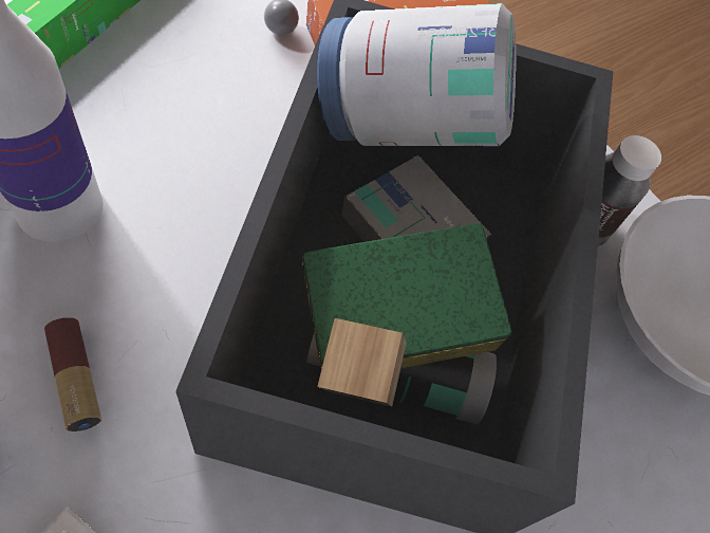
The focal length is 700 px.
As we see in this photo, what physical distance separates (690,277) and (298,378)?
1.046ft

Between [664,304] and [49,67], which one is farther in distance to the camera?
[664,304]

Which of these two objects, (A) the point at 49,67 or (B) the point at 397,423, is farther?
(B) the point at 397,423

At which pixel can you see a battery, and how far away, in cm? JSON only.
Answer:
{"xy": [72, 374], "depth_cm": 43.9}

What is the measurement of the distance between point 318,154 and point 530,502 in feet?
1.024

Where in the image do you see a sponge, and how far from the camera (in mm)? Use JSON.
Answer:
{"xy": [412, 292], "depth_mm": 413}

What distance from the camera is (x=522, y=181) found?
0.578 m

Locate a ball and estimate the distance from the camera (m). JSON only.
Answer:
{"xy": [281, 17], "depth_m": 0.603}

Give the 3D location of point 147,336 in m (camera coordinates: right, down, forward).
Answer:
(-0.140, 0.047, 0.478)

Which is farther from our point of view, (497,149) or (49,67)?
(497,149)

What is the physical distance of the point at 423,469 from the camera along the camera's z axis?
0.350 m

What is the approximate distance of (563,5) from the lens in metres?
1.795

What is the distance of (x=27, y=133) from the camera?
406 mm

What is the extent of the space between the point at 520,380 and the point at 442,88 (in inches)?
7.61

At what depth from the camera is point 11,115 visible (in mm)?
390

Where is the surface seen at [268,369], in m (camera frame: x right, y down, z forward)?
(-0.058, 0.069, 0.474)

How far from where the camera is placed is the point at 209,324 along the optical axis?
35.9 cm

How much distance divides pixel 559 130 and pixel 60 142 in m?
0.349

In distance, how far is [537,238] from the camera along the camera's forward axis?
52.3cm

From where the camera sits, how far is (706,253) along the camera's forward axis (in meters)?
0.546
